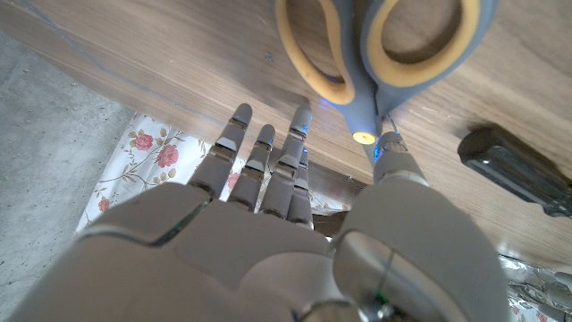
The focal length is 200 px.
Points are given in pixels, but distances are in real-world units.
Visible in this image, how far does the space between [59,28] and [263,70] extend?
27.2cm

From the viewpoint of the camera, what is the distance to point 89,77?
0.40 m

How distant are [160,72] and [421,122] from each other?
27.4 cm

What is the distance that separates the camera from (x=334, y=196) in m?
0.53

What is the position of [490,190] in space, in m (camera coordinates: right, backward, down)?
(0.182, -0.180, 0.019)

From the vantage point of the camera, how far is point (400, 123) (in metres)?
0.14

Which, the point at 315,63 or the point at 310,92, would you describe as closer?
the point at 315,63

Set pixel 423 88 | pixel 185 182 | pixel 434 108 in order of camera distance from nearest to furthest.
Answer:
1. pixel 423 88
2. pixel 434 108
3. pixel 185 182

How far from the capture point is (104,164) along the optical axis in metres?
0.66

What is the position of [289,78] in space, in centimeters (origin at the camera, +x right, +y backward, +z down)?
(-0.1, -14.8, -6.2)

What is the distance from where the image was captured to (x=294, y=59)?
0.375 ft

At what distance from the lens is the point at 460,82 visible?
98mm

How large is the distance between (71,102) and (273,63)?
25.80 inches

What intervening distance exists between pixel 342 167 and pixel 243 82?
0.17 m

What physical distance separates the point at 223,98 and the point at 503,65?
8.82 inches

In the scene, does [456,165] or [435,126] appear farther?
[456,165]

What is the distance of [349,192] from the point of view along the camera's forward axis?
0.42m

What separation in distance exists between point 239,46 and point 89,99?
0.66 meters

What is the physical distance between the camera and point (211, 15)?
121 millimetres

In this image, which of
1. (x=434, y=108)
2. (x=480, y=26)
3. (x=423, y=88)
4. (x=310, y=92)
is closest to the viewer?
(x=480, y=26)

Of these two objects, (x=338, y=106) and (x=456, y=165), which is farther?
(x=456, y=165)

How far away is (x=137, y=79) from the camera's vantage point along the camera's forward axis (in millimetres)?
292

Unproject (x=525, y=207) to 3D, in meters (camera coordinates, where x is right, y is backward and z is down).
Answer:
(0.218, -0.184, 0.034)
